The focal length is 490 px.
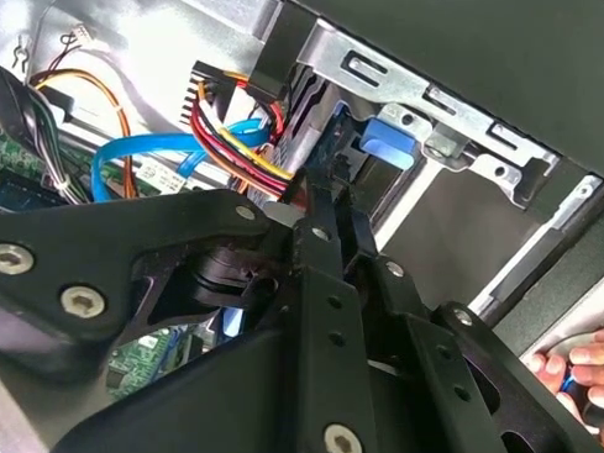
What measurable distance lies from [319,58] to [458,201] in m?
0.142

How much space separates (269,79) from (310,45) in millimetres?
14

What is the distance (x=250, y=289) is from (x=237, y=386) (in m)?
0.040

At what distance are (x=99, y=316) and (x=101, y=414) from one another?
1.4 cm

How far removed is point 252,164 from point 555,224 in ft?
0.321

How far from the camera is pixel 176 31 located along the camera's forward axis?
11.02 inches

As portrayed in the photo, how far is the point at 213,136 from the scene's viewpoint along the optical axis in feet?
0.510

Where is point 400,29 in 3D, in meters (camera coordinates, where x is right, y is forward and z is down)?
(0.024, 0.121, -0.049)

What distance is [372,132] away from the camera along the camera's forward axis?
14.9 centimetres

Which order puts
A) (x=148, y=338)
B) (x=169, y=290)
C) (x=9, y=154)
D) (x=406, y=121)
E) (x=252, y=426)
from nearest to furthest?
(x=252, y=426), (x=169, y=290), (x=406, y=121), (x=9, y=154), (x=148, y=338)

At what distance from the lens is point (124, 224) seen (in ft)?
0.287

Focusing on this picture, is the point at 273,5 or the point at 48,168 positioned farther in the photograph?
the point at 48,168

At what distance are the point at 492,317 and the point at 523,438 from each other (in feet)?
0.258

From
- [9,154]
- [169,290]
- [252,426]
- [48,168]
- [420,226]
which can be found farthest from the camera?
[9,154]

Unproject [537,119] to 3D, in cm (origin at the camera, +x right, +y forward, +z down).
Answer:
(6.4, 13.3, -2.9)

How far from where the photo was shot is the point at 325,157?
16.1cm

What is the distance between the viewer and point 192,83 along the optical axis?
15.9 centimetres

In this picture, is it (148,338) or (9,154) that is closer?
(9,154)

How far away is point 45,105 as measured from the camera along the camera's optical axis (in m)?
0.225

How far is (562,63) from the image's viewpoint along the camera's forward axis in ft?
0.414

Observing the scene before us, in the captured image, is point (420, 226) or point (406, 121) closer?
point (406, 121)

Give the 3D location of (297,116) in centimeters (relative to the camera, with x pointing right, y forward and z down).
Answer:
(-0.2, 20.1, -4.5)

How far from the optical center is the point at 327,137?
0.161 m
